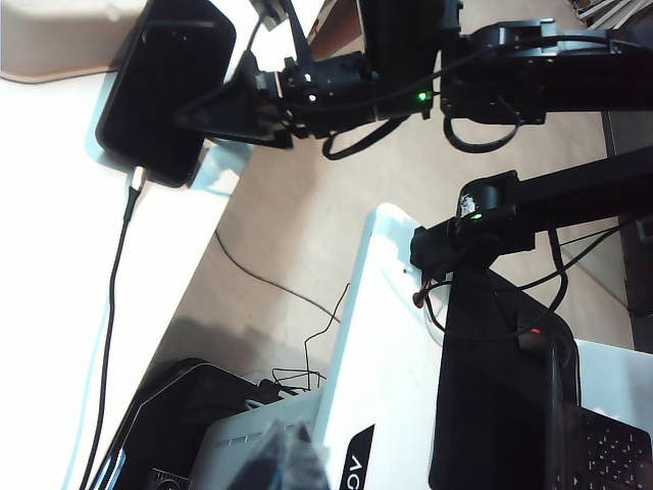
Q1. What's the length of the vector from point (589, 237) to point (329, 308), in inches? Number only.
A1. 78.3

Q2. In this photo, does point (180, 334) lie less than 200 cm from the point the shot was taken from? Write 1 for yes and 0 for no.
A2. 1

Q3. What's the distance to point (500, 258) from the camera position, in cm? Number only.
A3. 209.3

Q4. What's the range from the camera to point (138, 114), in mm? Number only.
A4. 356

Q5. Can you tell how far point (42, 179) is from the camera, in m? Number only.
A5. 0.330

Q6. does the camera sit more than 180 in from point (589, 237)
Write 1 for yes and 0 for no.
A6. 0

